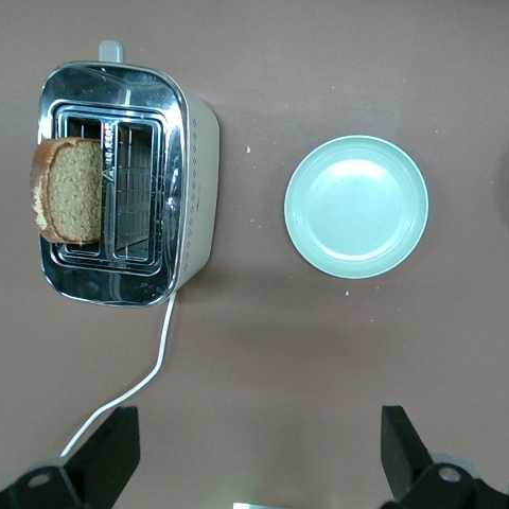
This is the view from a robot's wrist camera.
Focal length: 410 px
How should I move, left or right, to get my gripper in line with the slice @ <66, 163>?
=> left
how far ahead along the gripper direction is the slice @ <66, 163>
In meters, please. Number only.
=> 0.236
distance gripper fingertips→the toaster @ <155, 132>? In meters, please. Number only.
=> 0.329
In the image, to point at the slice @ <66, 163>, up or down for the end effector?
=> up
